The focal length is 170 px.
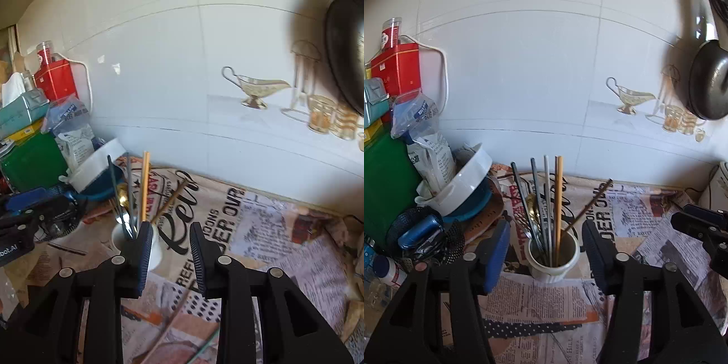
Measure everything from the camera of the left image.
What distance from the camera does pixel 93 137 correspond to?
447 millimetres

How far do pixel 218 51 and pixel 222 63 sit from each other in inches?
1.02

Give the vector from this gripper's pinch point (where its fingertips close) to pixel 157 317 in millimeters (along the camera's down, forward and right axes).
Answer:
(213, 120, -31)

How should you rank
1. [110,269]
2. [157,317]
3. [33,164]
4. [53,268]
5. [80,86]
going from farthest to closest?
[80,86]
[33,164]
[53,268]
[157,317]
[110,269]

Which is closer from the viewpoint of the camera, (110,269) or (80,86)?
(110,269)

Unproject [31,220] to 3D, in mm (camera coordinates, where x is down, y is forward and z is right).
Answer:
(31, 96, -118)

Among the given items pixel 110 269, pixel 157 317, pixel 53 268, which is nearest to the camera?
pixel 110 269

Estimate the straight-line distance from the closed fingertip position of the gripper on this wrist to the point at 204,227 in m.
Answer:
0.287

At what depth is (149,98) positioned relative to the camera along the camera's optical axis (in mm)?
374

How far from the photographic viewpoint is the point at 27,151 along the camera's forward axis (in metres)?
0.323

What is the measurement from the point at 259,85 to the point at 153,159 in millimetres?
355

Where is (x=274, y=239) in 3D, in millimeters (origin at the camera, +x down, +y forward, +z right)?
(133, 353, 222)

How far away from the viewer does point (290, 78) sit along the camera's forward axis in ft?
0.735

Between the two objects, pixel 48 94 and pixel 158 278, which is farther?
pixel 48 94

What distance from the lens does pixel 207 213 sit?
42.9 cm

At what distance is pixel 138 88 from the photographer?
36.5 centimetres

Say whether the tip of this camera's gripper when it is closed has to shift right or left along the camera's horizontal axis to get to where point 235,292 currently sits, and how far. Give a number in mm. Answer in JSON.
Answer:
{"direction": "right", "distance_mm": 31}

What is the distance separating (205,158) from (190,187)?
0.329ft

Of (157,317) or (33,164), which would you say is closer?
(157,317)

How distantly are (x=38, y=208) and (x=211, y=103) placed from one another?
0.342m

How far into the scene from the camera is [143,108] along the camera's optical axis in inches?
15.76

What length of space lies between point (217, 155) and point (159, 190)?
0.638 ft

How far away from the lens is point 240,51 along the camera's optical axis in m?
0.232

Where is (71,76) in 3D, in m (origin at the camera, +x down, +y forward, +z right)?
(-0.338, 0.389, -0.341)

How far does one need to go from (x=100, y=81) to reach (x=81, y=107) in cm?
9.1

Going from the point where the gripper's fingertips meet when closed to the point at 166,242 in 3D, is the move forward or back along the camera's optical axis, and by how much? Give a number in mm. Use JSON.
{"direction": "forward", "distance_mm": 247}

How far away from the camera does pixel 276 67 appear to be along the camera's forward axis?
0.224 m
